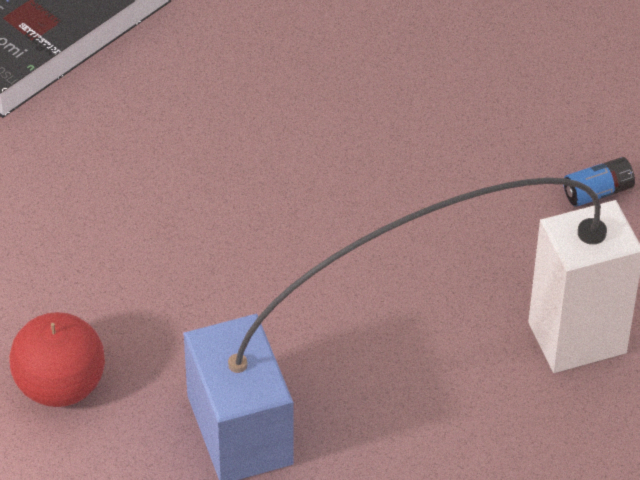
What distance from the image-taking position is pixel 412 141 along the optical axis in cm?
199.3

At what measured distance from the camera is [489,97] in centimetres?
202.4

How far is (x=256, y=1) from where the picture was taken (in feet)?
6.86

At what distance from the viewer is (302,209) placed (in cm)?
194.7

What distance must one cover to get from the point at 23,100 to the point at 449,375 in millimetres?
433

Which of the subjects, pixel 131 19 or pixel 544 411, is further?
pixel 131 19

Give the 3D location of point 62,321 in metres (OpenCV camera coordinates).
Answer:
(-0.186, 0.059, 1.797)

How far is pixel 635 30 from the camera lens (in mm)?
2073

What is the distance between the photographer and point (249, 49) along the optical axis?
205.6 centimetres

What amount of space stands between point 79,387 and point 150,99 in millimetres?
320

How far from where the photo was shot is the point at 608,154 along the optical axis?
1985 mm

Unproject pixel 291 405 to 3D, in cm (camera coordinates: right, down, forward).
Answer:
(-2.0, 11.5, 173.5)

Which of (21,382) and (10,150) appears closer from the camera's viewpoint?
(21,382)

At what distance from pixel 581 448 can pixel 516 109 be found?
1.094 feet

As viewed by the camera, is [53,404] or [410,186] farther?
[410,186]

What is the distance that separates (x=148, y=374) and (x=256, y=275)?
12.3 centimetres

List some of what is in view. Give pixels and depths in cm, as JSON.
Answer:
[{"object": "battery", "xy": [601, 180], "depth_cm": 193.6}]

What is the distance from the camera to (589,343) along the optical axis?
6.005 ft
